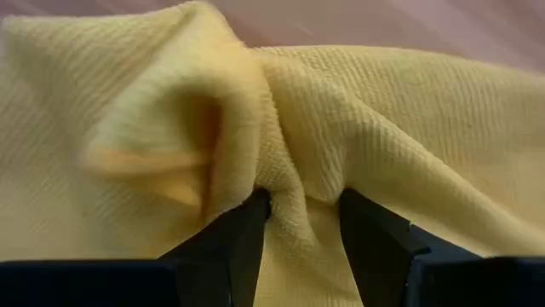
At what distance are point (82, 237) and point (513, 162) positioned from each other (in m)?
0.17

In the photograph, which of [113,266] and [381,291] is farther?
[381,291]

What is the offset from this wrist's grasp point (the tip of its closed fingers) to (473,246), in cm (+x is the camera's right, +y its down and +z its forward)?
(6.8, 1.9, 0.1)

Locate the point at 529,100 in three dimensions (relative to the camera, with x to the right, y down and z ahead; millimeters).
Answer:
(95, -20, 103)

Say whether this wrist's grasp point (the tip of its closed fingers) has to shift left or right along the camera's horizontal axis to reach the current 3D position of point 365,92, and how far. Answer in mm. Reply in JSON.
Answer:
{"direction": "right", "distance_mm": 20}

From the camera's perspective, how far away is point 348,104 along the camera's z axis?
0.09 m

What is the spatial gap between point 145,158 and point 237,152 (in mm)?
30

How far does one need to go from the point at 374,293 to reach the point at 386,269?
1.2 centimetres

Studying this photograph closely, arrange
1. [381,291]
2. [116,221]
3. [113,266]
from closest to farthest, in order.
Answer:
[113,266], [381,291], [116,221]

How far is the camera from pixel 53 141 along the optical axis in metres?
0.09

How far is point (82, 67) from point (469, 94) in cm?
13.1

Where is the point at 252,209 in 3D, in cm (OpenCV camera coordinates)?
(-0.8, 1.7, 8.5)

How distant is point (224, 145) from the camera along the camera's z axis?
0.09 metres

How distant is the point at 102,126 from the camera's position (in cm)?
8.6

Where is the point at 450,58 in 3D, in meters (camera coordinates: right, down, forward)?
(0.063, -0.035, 0.100)

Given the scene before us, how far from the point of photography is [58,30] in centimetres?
8.3

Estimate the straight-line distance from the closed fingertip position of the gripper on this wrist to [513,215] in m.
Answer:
0.09

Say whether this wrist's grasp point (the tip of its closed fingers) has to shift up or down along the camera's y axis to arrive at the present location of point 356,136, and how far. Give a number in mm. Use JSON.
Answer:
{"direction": "up", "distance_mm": 25}

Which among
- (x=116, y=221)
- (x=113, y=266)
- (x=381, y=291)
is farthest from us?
(x=116, y=221)

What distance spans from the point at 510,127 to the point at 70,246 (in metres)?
0.17

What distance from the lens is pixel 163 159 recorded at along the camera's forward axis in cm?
9.1

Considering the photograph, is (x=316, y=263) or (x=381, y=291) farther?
(x=316, y=263)

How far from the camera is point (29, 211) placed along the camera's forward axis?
0.311 feet

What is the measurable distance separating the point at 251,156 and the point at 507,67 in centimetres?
10.1

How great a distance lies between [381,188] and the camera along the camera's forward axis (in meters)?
0.10

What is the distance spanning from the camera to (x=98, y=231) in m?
0.10
